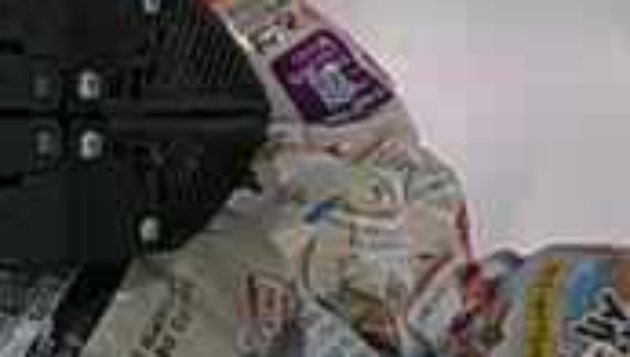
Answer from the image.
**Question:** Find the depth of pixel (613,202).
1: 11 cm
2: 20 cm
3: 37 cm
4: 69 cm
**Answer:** 3: 37 cm

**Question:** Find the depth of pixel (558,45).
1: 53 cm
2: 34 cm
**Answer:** 2: 34 cm

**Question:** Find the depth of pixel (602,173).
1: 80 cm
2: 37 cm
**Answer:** 2: 37 cm

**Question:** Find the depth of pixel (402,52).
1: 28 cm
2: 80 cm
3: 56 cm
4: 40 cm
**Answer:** 1: 28 cm

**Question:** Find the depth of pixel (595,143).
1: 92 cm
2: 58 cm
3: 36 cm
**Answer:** 3: 36 cm

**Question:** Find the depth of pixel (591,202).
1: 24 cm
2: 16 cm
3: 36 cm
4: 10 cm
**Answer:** 3: 36 cm

